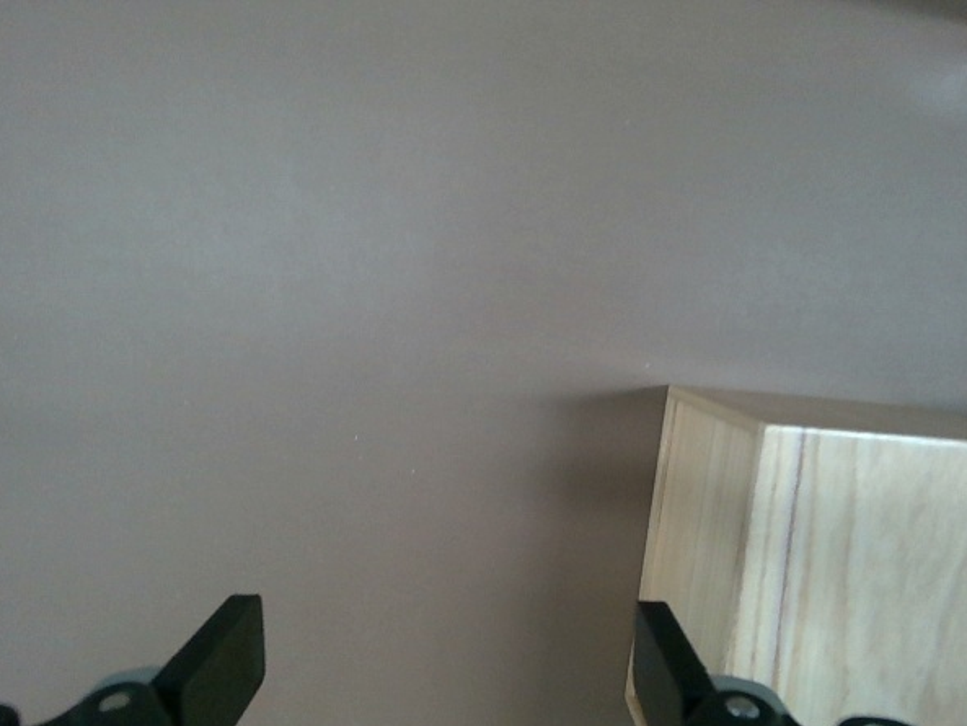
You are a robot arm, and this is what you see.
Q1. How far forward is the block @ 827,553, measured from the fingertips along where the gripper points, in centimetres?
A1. Estimated 27.6 centimetres.

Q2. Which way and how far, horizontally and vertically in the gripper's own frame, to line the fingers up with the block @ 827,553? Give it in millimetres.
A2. It's 249 millimetres to the right and 72 millimetres down in the gripper's frame.

